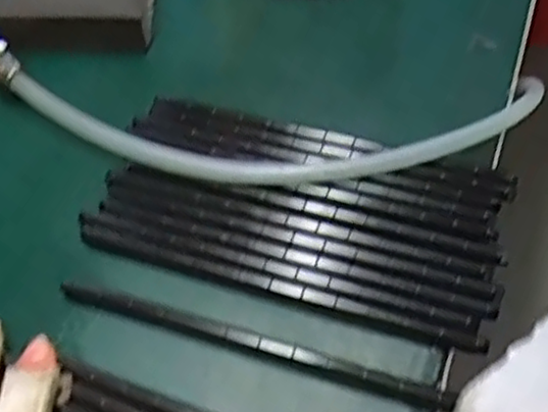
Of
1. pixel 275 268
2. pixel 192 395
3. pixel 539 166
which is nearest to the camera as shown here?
pixel 192 395

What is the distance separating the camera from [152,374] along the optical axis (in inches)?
11.20

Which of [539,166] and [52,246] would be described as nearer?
[52,246]

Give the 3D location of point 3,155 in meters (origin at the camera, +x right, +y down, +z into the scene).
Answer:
(-0.133, -0.025, 0.357)

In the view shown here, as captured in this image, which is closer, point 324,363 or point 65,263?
point 324,363

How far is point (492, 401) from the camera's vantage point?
213mm

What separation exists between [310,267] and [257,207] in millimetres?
38

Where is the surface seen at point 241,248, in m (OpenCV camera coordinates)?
(-0.014, 0.018, 0.312)

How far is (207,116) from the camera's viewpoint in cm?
35.7

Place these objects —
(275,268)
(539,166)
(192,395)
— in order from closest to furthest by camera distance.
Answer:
(192,395)
(275,268)
(539,166)

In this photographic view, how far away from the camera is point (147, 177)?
0.336 metres

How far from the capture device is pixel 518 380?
210 mm

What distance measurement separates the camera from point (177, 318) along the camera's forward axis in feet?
0.972

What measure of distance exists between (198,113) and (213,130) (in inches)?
0.54

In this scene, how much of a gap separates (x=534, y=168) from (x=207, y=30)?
1165mm

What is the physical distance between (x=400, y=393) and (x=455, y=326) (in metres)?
0.035

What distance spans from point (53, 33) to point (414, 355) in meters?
0.245

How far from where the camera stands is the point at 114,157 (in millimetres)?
342

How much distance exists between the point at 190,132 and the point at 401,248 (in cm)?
11.6

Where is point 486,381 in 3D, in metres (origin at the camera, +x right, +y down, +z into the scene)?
(0.064, 0.053, 0.224)

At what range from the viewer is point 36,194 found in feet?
1.123

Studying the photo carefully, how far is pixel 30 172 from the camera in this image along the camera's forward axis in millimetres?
348

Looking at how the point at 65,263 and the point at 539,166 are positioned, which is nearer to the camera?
the point at 65,263
